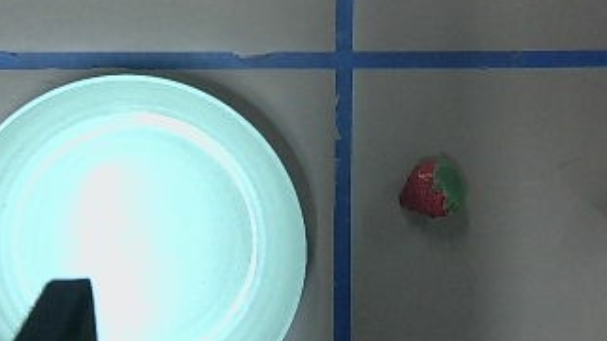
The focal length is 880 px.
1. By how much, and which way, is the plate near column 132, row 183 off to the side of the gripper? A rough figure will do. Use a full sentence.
Centering the tool tip on the plate near column 132, row 183 calls for a sideways translation of 11 centimetres to the left.
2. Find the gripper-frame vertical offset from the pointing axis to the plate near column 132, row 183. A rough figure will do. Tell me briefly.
Shift 8 centimetres down.
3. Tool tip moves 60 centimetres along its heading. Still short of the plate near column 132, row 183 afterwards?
no
